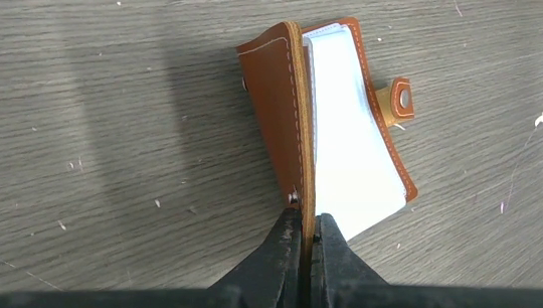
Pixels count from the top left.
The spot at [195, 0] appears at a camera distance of 18.8 cm.
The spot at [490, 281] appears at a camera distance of 30.0 cm.
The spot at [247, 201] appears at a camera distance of 20.0 cm.
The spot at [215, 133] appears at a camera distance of 19.2 cm.
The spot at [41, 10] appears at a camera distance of 16.0 cm.
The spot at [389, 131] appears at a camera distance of 24.6 cm.
